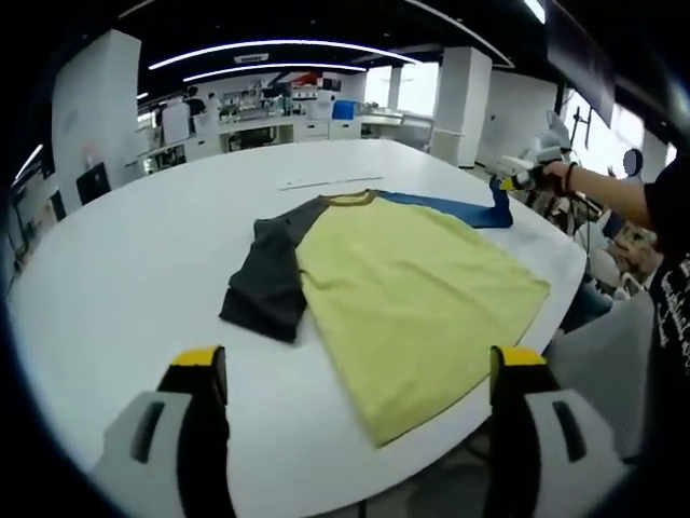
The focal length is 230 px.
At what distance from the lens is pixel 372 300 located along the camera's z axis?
271mm

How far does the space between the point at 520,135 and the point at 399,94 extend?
11.724 feet

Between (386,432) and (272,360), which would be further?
(272,360)

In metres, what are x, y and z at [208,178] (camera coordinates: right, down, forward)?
(-0.489, -0.253, 0.615)

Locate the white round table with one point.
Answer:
(128,271)

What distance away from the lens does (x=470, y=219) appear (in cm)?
47.1

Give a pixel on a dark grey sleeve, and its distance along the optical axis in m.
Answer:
(266, 283), 0.270 m

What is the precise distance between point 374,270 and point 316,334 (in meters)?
0.12

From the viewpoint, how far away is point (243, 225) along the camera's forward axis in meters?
0.40

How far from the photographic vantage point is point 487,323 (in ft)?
0.81

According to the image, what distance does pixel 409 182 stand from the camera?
627 millimetres

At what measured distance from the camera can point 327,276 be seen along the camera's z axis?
11.59 inches

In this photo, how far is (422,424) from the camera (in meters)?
0.16

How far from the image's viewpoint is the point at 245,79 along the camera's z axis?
4259 millimetres

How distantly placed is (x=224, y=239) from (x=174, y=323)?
187mm

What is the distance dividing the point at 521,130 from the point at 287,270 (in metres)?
5.22

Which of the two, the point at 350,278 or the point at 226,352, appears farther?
the point at 350,278

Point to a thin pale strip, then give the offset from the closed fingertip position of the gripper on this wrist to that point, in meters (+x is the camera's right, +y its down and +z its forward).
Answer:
(329, 182), offset (-0.066, -0.240, 0.456)

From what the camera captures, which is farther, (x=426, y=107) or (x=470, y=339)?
(x=426, y=107)

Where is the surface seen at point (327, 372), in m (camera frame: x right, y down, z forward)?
(-0.027, 0.114, 0.198)

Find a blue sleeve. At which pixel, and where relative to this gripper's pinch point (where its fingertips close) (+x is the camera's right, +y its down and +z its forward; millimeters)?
(446, 206), offset (226, -167, 392)
